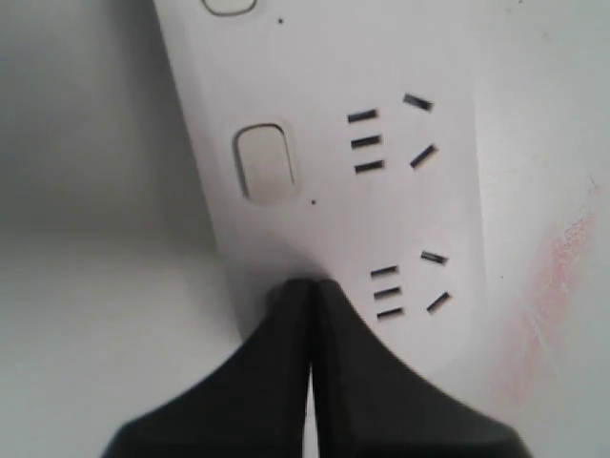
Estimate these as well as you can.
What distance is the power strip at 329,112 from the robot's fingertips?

Estimated at 5.7 cm.

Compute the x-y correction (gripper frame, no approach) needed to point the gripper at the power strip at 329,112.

You'd move 0.4 cm to the right and 5.7 cm up.

